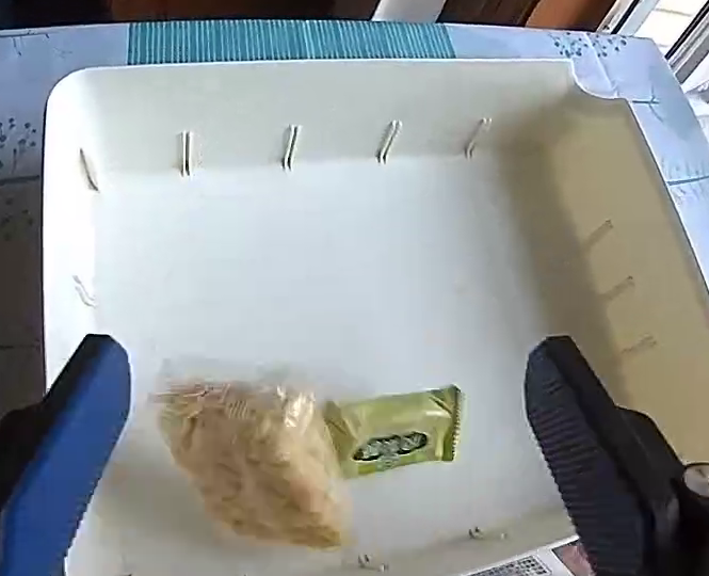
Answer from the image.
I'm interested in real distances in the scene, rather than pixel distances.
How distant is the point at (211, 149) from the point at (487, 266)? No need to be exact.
17 centimeters.
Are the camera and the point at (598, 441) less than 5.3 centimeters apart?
No.
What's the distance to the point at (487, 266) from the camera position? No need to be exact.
38 centimeters.
